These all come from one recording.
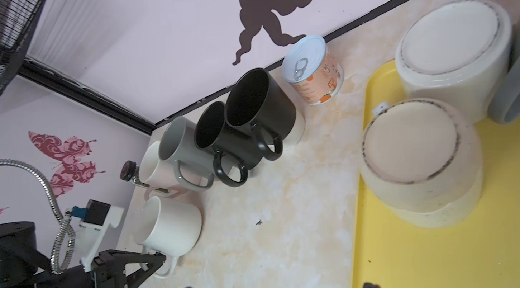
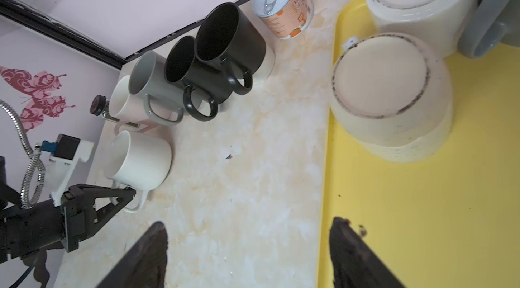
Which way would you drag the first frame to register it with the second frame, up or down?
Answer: up
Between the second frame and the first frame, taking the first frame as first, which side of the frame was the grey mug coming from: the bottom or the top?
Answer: the bottom
